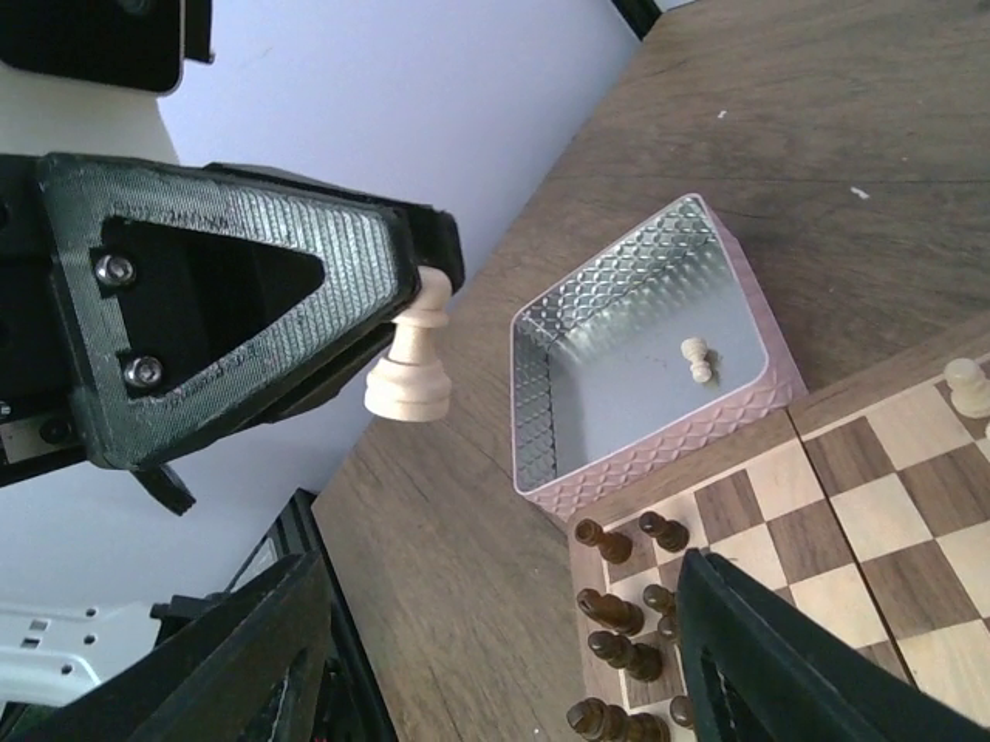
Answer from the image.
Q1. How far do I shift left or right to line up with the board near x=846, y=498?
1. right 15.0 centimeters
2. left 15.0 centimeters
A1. 1.

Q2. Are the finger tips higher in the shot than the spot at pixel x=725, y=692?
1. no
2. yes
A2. 2.

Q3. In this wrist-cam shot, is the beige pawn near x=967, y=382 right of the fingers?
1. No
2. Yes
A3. 2.

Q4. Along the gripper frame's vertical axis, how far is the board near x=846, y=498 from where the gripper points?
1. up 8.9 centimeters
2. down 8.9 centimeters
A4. 2.

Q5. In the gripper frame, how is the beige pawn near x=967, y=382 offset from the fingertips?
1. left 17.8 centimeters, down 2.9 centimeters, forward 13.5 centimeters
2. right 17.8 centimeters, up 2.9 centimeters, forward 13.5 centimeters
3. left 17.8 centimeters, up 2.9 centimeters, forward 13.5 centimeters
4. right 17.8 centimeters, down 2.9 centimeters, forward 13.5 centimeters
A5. 4.

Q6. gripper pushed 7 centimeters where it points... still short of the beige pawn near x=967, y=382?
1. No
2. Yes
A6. 2.

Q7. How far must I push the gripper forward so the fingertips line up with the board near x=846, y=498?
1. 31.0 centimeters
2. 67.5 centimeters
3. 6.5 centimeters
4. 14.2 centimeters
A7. 4.

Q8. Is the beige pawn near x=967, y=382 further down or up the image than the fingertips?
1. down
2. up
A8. 2.

